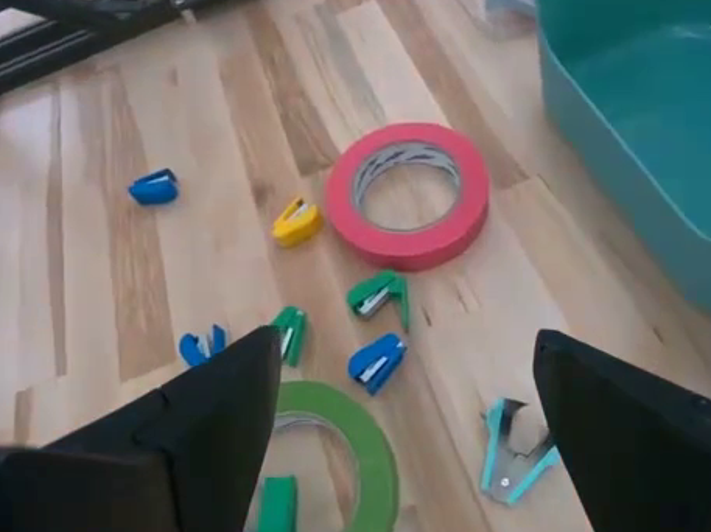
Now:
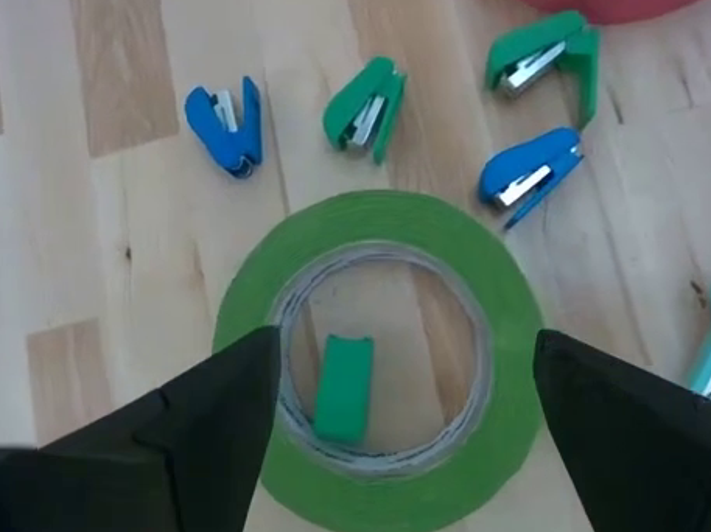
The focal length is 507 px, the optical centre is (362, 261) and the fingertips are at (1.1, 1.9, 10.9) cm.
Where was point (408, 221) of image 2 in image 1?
[311, 399]
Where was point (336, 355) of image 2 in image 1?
[271, 488]
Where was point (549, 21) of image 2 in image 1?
[378, 275]
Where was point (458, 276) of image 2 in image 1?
[336, 427]
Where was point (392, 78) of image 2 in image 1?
[296, 317]
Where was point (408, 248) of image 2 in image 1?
[308, 413]
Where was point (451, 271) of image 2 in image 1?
[333, 424]
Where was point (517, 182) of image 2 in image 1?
[369, 368]
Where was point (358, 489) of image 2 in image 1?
out of view
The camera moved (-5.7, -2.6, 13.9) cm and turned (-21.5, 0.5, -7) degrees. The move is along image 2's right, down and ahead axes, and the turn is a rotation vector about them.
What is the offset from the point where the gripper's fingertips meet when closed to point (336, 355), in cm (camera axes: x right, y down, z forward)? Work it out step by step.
Same point in image 1: (271, 488)
Lens distortion: small
Without the rotation = (271, 488) rotated by (21.5, -0.5, 7) degrees = (260, 273)
Disparity in y = 273 - 355 = -82 px
Pixels from centre = 273 - 261 = 12 px
Depth = (focal length · move down - pixels from centre · move ahead) / disparity = (507 · (-2.6) - 12 · 13.9) / (-82) = (-1318.2 - 166.8) / (-82) = -1485 / (-82) = 18.1 cm
Right of the camera = (x - centre x) · depth / focal length = (336 - 362) · 18.1 / 507 = -0.9 cm
Down from the camera = (y - centre y) · depth / focal length = (355 - 261) · 18.1 / 507 = 3.4 cm
From the fingertips = (right, down, depth) - fingertips = (-0.9, 3.4, 18.1) - (1.1, 1.9, 10.9) = (-2.0, 1.5, 7.2) cm
Would closing now pinch that exact spot? no
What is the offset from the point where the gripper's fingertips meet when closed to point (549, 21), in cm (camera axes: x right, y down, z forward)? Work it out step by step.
Same point in image 1: (378, 275)
Lens distortion: small
Without the rotation = (378, 275) rotated by (21.5, -0.5, 7) degrees = (385, 80)
Disparity in x = 385 - 549 = -164 px
Pixels from centre = 385 - 362 = 23 px
Depth = (focal length · move right - pixels from centre · move ahead) / disparity = (507 · (-5.7) - 23 · 13.9) / (-164) = (-2889.9 - 319.7) / (-164) = -3209.6 / (-164) = 19.6 cm
Right of the camera = (x - centre x) · depth / focal length = (549 - 362) · 19.6 / 507 = 7.2 cm
Down from the camera = (y - centre y) · depth / focal length = (21 - 261) · 19.6 / 507 = -9.3 cm
From the fingertips = (right, down, depth) - fingertips = (7.2, -9.3, 19.6) - (1.1, 1.9, 10.9) = (6.1, -11.2, 8.7) cm
Would closing now pinch that exact spot? no
